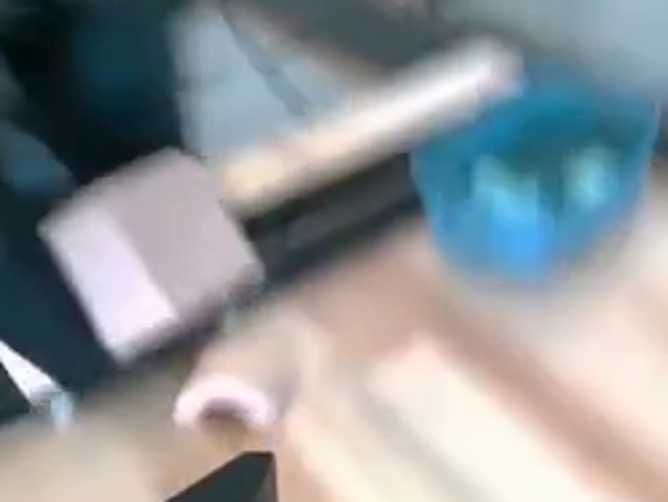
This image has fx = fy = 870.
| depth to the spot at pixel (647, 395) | 44.4 cm |
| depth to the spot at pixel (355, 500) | 42.3 cm |
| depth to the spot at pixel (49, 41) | 21.4 cm |
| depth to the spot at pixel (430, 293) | 55.3 cm |
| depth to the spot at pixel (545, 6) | 302.3 cm |
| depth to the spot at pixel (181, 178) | 21.0 cm |
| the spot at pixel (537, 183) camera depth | 63.8 cm |
